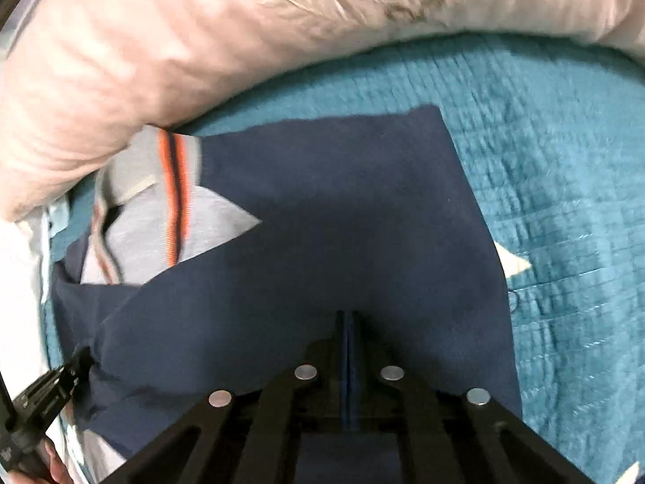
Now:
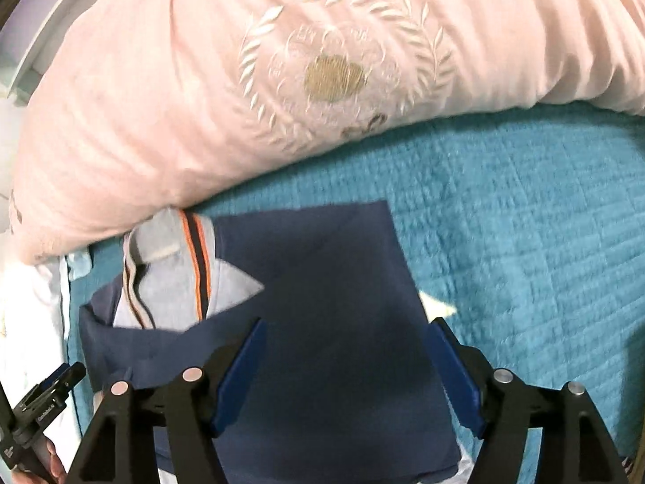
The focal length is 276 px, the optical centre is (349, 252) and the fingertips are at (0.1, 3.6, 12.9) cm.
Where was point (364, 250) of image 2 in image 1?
[407, 167]
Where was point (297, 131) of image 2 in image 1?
[324, 0]
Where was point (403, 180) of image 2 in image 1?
[454, 96]
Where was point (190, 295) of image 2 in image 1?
[162, 236]
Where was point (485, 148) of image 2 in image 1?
[546, 77]
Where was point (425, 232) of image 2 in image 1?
[487, 159]
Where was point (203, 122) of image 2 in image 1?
out of view
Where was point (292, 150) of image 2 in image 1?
[314, 32]
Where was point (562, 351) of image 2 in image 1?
[636, 330]
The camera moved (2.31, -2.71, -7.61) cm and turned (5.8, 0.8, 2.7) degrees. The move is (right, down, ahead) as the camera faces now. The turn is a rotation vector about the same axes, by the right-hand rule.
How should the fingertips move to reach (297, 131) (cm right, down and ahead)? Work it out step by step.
Same point in image 1: (324, 0)
Lens distortion: too large to triangulate
Depth ≈ 18.9 cm
Right of the camera ≈ -3.9 cm
Down from the camera ≈ -9.0 cm
Offset = (right, down, depth) − fingertips = (-3.9, -9.0, 18.9) − (0.1, 3.6, 12.9) = (-4.0, -12.6, 6.0) cm
Would closing now pinch that exact spot? no
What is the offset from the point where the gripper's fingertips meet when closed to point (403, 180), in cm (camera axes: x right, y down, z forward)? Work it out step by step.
Same point in image 1: (454, 96)
Lens distortion: too large to triangulate
Depth ≈ 21.8 cm
Right of the camera ≈ 4.5 cm
Down from the camera ≈ -5.9 cm
Offset = (right, down, depth) − fingertips = (4.5, -5.9, 21.8) − (0.1, 3.6, 12.9) = (4.4, -9.5, 8.9) cm
Would closing now pinch that exact spot? no
